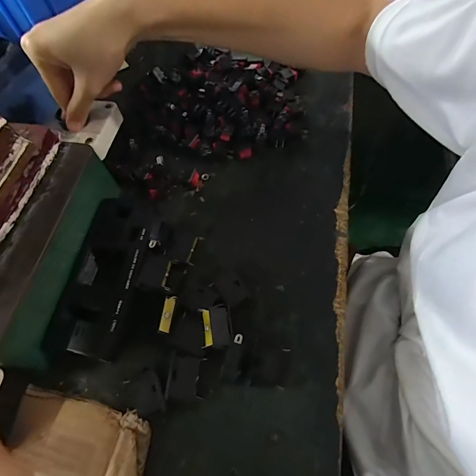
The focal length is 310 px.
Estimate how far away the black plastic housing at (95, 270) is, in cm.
28.0
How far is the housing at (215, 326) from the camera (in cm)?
25.8
